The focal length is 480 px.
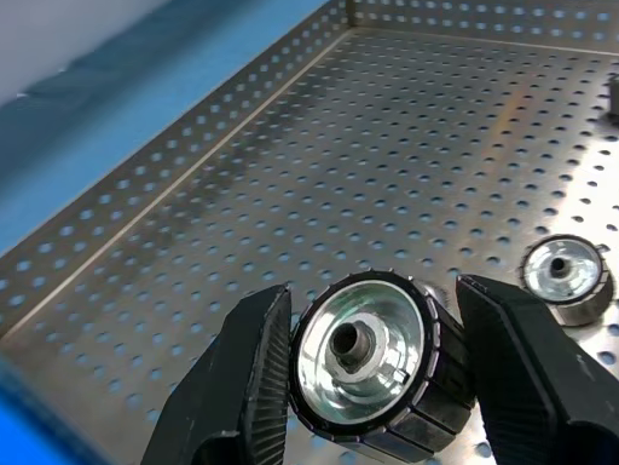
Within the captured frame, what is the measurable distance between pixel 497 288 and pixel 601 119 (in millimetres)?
267

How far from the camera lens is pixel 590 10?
32.9 cm

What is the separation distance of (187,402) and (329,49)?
0.40 meters

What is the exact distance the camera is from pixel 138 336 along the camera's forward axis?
25.1cm

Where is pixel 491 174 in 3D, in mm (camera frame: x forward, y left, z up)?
(280, -108, 34)

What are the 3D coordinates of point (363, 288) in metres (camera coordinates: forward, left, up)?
(0.105, -0.012, -0.013)

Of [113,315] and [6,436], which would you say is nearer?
[6,436]

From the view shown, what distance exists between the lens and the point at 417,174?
292mm

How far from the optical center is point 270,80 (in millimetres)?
380

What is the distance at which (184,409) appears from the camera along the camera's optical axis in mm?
70

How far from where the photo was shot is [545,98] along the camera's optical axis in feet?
1.04

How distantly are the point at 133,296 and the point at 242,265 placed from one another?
0.06 metres

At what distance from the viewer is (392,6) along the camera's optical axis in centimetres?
41.1

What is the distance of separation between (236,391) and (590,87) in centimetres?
34.3

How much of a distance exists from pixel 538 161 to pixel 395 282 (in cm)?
22.1

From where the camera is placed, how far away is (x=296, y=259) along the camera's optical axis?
262 millimetres

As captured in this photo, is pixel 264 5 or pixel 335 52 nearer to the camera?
pixel 335 52

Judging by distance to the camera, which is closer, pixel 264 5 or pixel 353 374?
pixel 353 374

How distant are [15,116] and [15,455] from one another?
1.281 feet

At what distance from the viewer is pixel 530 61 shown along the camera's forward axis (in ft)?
1.15

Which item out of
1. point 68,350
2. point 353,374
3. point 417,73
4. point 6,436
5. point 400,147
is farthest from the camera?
point 417,73

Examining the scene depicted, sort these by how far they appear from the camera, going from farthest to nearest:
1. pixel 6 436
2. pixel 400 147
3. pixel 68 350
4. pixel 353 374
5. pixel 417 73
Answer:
1. pixel 417 73
2. pixel 400 147
3. pixel 68 350
4. pixel 6 436
5. pixel 353 374

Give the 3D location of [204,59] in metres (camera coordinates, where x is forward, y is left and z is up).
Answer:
(0.459, 0.100, 0.166)
